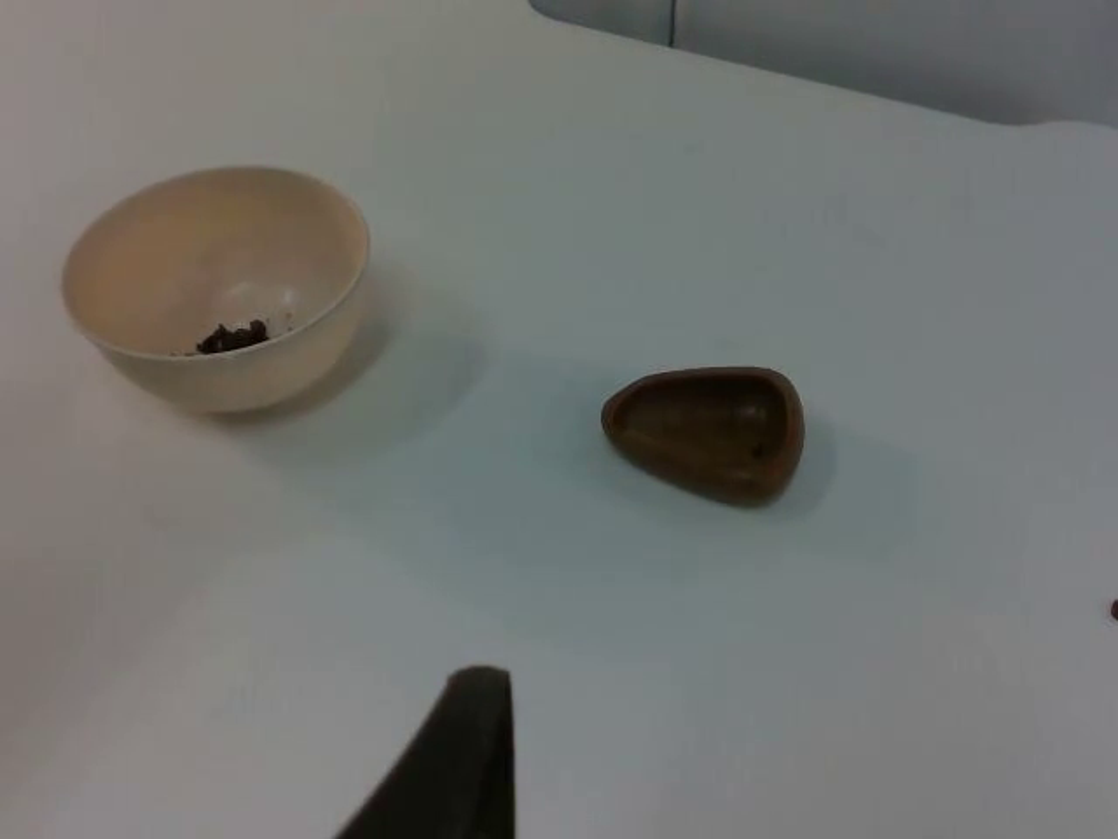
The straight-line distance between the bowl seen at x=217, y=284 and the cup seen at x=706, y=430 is 0.276 m.
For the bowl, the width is 0.138 m.
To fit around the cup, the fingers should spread 0.064 m.
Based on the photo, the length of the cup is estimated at 0.091 m.
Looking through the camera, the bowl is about 0.578 m away.
